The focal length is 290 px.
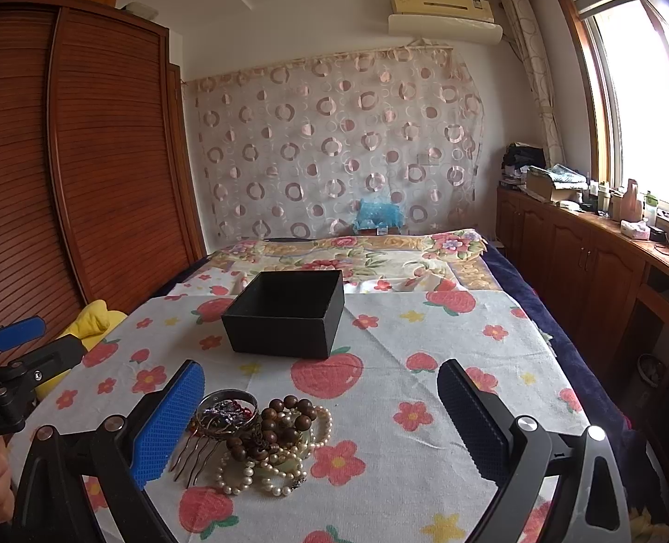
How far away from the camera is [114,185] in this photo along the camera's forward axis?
84.4 centimetres

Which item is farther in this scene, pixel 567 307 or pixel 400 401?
pixel 567 307

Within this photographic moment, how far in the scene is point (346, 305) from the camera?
425 mm

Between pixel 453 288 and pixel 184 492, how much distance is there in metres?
0.824

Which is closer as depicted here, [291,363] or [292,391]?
[292,391]

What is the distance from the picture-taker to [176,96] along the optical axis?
1.711m

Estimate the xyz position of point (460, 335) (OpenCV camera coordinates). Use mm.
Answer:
(159, 79, 331)

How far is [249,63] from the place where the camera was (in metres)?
1.773

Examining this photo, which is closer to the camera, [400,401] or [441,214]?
[400,401]

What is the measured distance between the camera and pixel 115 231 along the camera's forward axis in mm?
873

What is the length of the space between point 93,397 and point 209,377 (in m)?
0.183

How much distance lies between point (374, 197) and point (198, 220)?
151.7 centimetres

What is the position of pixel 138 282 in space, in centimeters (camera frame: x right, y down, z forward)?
(-82.2, 3.9, 100.0)

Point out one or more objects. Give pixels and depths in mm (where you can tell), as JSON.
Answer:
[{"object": "black box", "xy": [286, 310]}, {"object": "hair comb", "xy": [195, 456], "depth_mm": 198}]

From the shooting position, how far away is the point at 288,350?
321 millimetres

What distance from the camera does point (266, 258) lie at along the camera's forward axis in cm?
143.2

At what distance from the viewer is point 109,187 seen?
82.1 cm

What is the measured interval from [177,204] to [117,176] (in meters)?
0.431
